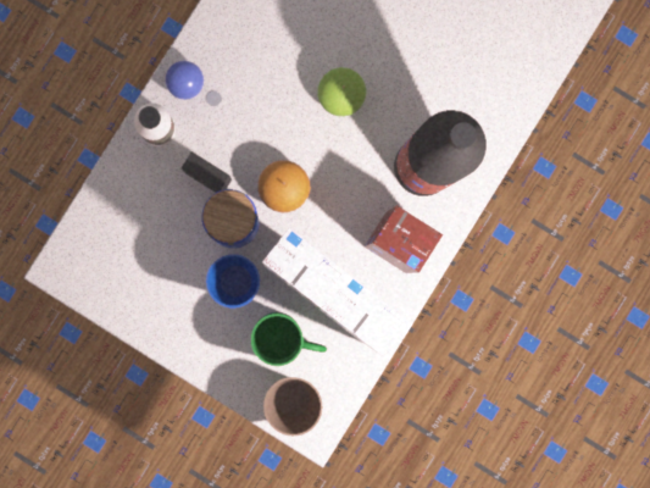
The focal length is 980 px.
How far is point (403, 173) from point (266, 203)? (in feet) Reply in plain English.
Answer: It comes to 0.7ft.
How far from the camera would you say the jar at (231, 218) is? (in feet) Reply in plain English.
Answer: I'd estimate 4.3ft.
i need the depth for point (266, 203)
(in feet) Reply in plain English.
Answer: 4.6ft.
